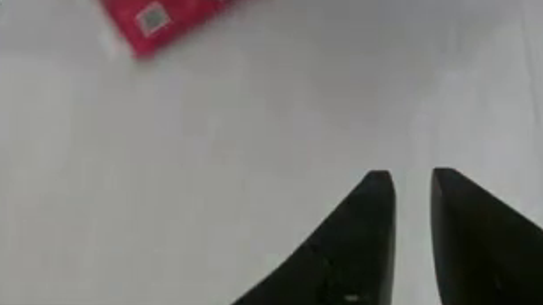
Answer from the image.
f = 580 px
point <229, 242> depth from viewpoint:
0.247 m.
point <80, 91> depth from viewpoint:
0.300 m.
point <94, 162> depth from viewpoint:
0.280 m.
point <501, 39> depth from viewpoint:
0.255 m.
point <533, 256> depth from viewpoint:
0.068 m.
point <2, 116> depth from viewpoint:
0.304 m.
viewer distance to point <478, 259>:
0.075 m.
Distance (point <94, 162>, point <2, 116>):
0.061 m.
